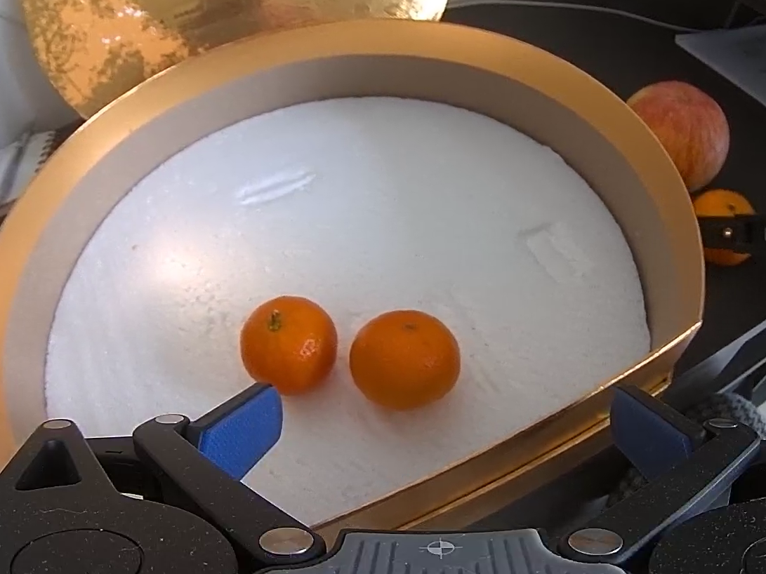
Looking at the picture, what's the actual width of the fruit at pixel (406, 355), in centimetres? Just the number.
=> 4.6
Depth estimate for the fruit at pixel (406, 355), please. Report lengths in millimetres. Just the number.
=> 206
